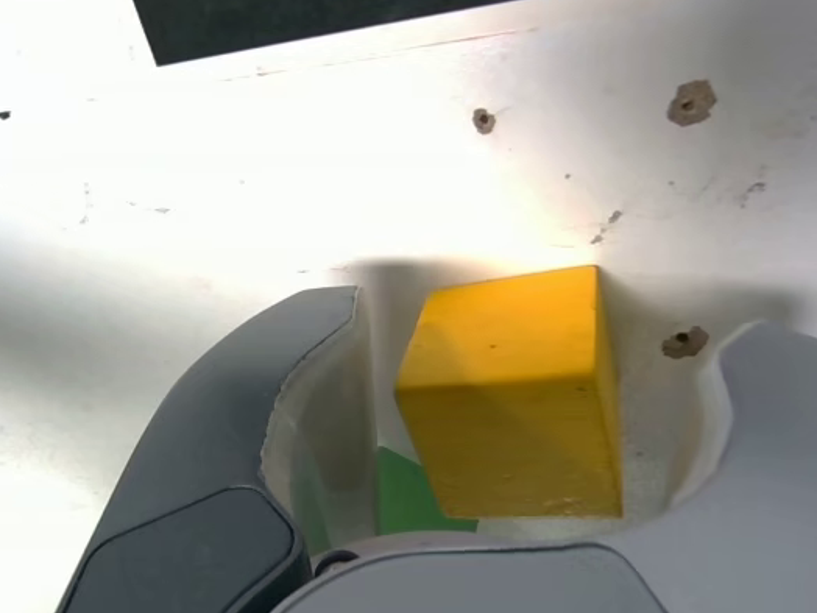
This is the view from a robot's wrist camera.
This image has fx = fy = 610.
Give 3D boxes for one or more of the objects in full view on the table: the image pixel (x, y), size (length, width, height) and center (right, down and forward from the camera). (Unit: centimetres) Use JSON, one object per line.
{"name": "yellow cube", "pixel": [507, 390], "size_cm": [3.9, 3.7, 4.3], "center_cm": [2.6, 1.6, 13.8]}

